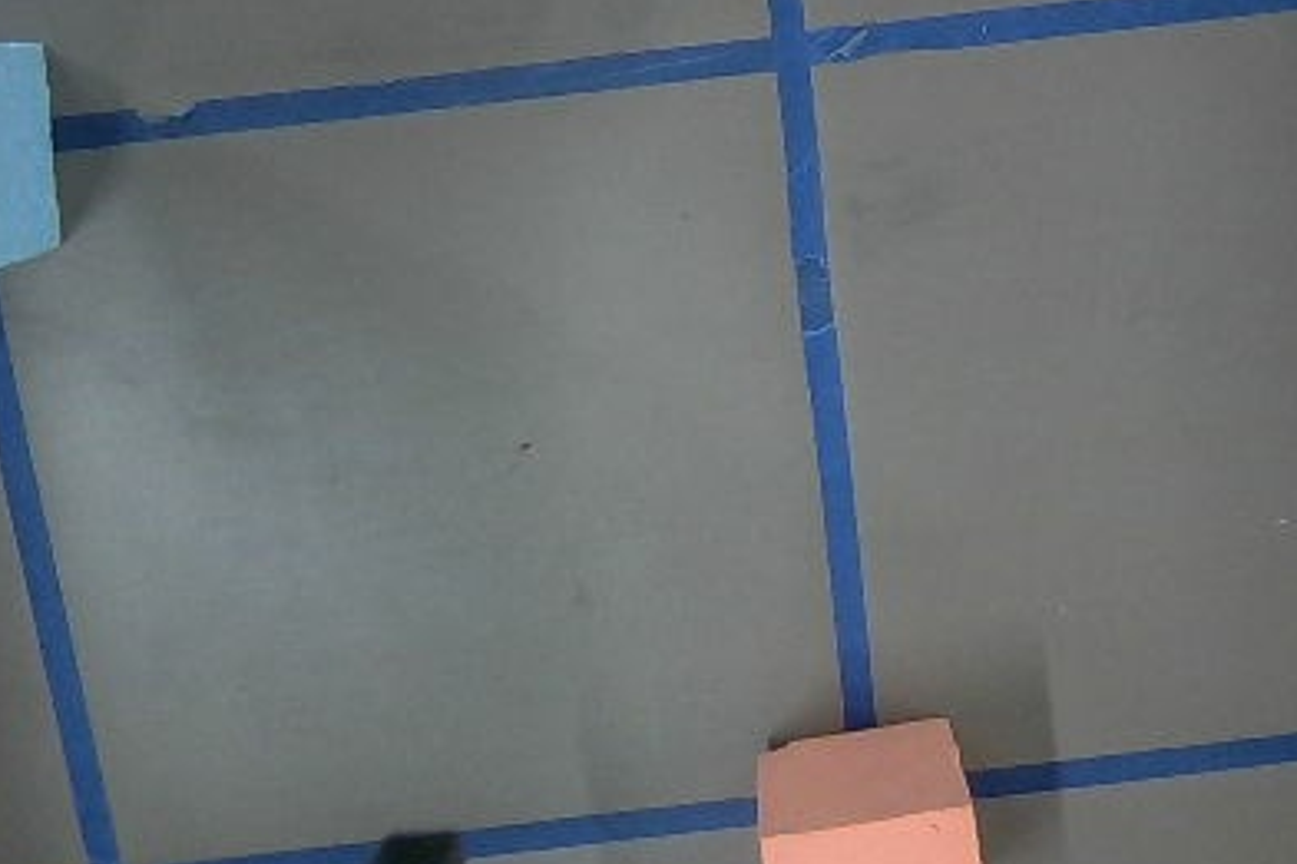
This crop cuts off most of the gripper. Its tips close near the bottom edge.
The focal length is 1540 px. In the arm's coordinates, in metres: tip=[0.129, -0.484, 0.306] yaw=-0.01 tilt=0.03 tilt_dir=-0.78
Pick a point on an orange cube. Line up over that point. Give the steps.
Orange cube: at (865, 816)
Where the gripper would land: (834, 363)
Gap right in the image ≈ 0.005 m
Gap up in the image ≈ -0.123 m
Image right, in the arm's axes = (cos(yaw), sin(yaw)) = (cos(-0.01), sin(-0.01)) = (1.000, -0.010)
Image up, in the arm's axes = (-sin(yaw), cos(yaw)) = (0.010, 1.000)
Move = gap right × image right + gap up × image up = 0.005 × (1.000, -0.010) + (-0.123) × (0.010, 1.000) = (0.004, -0.123) m
Goal = tip + move = (0.129, -0.484) + (0.004, -0.123) = (0.133, -0.607) m
Length of the move = √(0.004² + (-0.123)²) = 0.123 m
Lined up before the move (within 0.02 m)? 0.123 ≥ 0.02, so no
